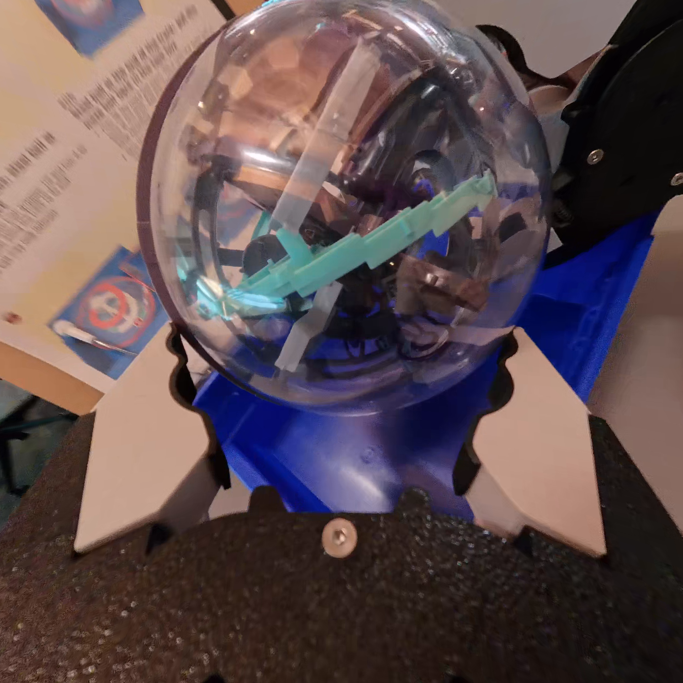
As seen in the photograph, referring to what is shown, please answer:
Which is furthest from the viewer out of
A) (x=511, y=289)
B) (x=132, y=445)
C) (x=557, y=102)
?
(x=557, y=102)

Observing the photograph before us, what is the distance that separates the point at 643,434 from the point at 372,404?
0.702 ft

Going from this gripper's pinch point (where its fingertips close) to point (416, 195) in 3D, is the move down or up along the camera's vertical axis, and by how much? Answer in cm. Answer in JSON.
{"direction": "up", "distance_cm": 2.8}

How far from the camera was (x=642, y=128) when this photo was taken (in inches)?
4.55

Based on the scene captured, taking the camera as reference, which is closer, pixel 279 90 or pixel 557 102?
pixel 279 90

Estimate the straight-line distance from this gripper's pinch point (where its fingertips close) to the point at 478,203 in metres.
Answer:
0.08

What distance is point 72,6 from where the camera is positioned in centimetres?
18.3

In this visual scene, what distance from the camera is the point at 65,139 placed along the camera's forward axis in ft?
0.61

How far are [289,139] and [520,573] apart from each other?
0.11m

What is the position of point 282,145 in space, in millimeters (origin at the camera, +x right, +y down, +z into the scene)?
(-16, -54, 79)

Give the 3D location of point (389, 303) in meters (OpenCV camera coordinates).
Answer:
(0.015, -0.012, 0.090)

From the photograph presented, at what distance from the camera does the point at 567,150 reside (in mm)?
133

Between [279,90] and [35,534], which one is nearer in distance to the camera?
[35,534]

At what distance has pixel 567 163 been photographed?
0.445 ft

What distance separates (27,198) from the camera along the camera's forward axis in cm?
18.2

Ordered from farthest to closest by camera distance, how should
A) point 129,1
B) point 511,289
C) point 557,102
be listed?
point 129,1 > point 557,102 > point 511,289

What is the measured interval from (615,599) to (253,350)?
0.327ft

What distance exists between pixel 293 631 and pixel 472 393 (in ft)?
0.78

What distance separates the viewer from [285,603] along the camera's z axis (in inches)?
1.68

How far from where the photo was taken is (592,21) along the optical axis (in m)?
0.10

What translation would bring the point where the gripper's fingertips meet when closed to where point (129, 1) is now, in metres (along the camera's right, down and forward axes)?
(-0.144, -0.217, 0.043)

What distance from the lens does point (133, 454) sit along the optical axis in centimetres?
6.8

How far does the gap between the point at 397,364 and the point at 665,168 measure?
0.15 meters

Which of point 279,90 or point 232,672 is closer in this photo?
point 232,672

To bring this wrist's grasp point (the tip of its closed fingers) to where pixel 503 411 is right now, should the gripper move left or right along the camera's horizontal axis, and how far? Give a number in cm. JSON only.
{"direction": "right", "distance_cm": 4.5}

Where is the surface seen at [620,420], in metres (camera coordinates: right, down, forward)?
(0.197, 0.056, 0.202)

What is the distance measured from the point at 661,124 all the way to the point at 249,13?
0.518 ft
